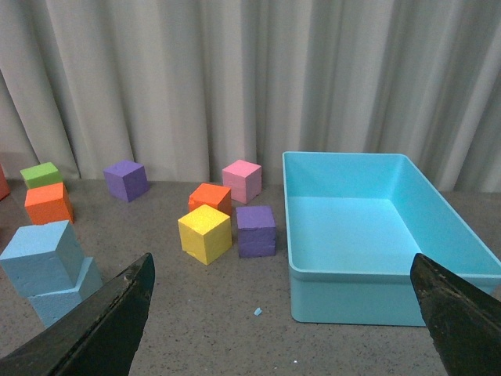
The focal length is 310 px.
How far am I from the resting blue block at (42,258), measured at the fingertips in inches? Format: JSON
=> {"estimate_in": 13.1}
